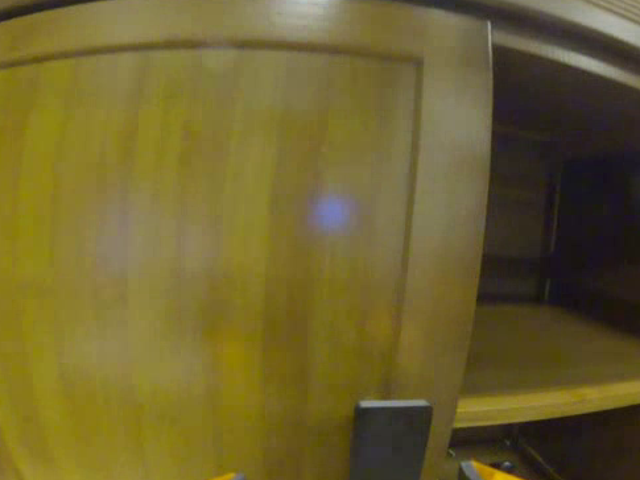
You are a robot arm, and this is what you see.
Along the viewing direction, how far away is the point at [329, 360], in cm? -> 14.1
what depth is the point at [126, 190] at
Give it in cm. -> 13.3
Say the depth of the point at [322, 75]. Give it in cm. -> 12.8
